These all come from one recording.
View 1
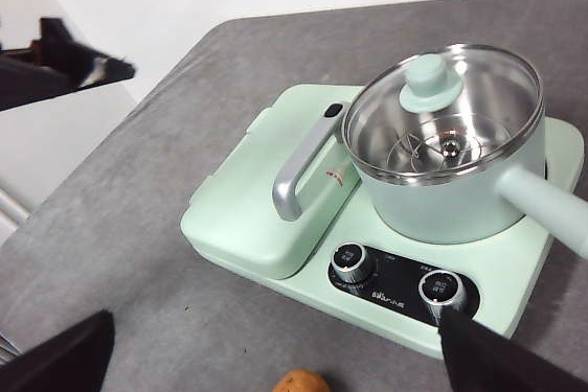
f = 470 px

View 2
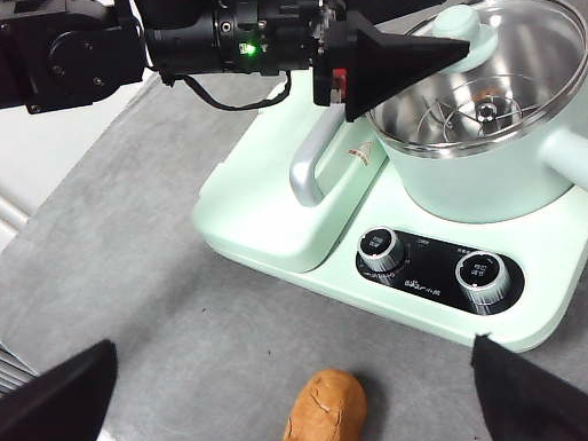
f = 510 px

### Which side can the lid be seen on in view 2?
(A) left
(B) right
(B) right

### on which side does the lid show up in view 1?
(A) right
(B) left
(A) right

